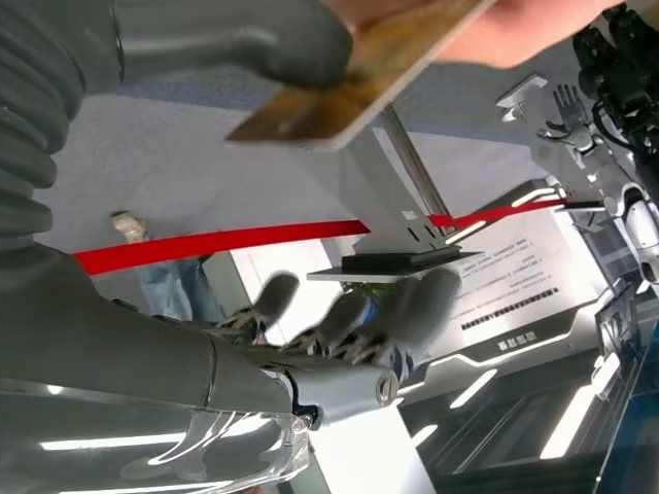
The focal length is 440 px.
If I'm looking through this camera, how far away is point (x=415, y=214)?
Approximately 1.33m
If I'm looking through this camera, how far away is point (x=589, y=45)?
Approximately 1.71m
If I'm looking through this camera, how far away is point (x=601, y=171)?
Approximately 1.61m
